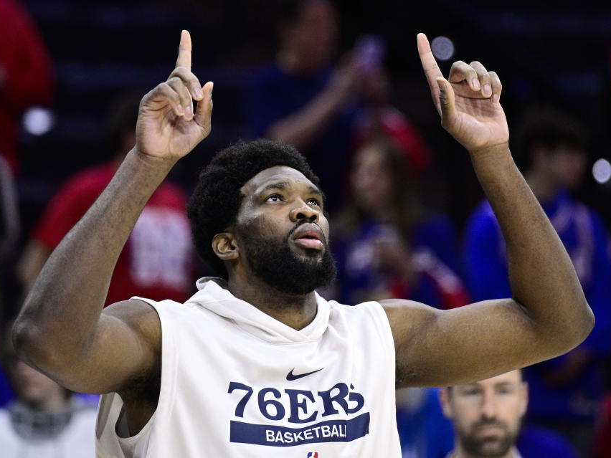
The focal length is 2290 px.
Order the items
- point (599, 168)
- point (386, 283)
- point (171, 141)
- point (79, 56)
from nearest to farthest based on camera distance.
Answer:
1. point (171, 141)
2. point (386, 283)
3. point (599, 168)
4. point (79, 56)

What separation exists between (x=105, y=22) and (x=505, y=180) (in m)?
10.1

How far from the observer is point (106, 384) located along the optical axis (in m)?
5.78

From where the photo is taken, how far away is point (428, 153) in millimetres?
14922

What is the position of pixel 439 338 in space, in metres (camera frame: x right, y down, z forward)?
(0.38, 0.31, 6.52)

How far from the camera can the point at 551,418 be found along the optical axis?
11.0m

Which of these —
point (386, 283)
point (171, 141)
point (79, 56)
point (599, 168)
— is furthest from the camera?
point (79, 56)

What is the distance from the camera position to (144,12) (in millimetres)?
16500

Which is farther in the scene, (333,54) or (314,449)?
(333,54)

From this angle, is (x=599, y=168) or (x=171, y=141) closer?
(x=171, y=141)

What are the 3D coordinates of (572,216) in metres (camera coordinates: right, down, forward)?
(1.32, -0.06, 11.29)

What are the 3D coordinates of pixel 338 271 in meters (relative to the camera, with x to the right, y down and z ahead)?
(0.17, 0.22, 11.65)

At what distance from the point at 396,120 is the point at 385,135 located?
0.96 m

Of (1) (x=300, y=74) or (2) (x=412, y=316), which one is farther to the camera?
(1) (x=300, y=74)

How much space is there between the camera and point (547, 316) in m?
6.36

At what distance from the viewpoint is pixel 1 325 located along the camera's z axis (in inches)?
491

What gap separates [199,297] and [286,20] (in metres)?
5.95

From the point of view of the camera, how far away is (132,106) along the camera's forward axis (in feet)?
38.4

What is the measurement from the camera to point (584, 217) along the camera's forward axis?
448 inches

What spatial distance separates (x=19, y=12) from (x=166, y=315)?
726 cm

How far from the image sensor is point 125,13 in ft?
53.9

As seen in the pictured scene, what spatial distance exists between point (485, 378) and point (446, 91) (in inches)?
35.9
